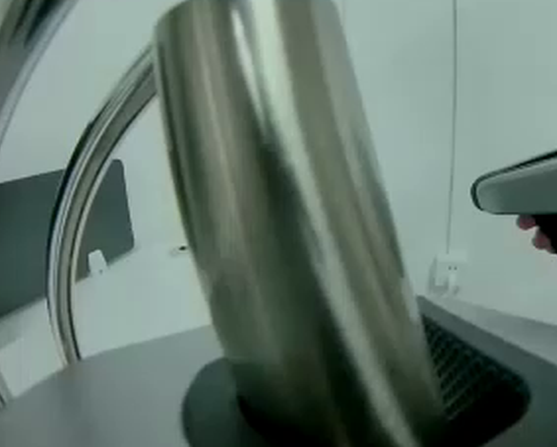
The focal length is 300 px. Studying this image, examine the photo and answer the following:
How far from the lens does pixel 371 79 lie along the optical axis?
675mm

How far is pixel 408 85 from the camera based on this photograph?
636 millimetres

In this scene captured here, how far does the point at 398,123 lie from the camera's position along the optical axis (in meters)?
0.68

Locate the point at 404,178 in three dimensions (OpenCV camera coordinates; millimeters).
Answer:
(323, -112, 719)

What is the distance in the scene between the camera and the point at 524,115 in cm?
52.0

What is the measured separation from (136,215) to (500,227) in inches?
38.48

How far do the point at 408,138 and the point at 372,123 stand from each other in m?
0.10

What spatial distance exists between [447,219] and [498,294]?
283 mm

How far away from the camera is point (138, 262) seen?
2.514 feet

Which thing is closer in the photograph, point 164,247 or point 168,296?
point 168,296

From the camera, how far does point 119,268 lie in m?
0.74

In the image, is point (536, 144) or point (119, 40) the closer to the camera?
point (536, 144)

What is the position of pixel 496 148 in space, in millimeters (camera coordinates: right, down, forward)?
(532, -170, 581)

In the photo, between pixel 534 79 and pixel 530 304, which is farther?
pixel 530 304

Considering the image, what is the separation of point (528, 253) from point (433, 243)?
0.27 m

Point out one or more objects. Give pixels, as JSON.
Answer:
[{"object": "thick tube", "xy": [278, 229]}]

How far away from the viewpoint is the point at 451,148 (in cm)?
63.6

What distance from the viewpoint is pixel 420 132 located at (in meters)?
0.66
